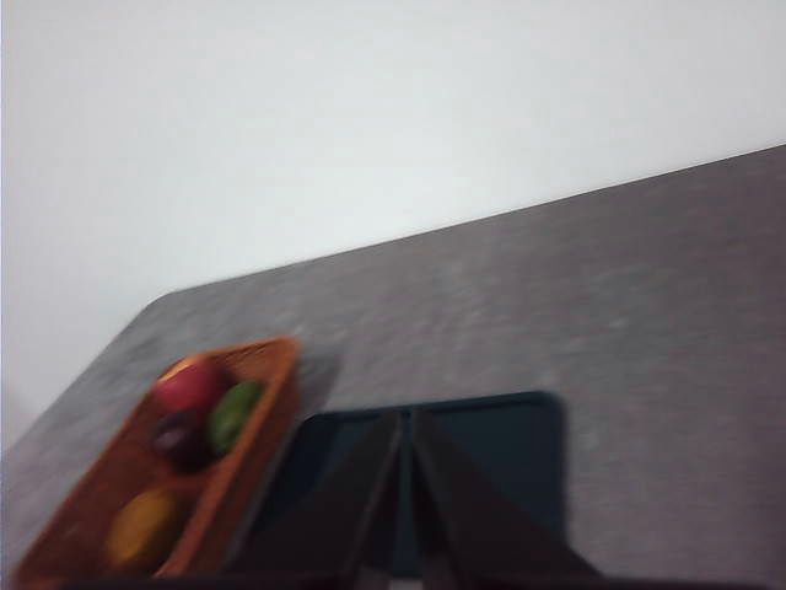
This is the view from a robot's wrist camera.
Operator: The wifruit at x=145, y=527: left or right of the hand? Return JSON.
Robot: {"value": "left"}
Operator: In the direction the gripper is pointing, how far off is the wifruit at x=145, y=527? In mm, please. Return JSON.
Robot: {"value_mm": 259}
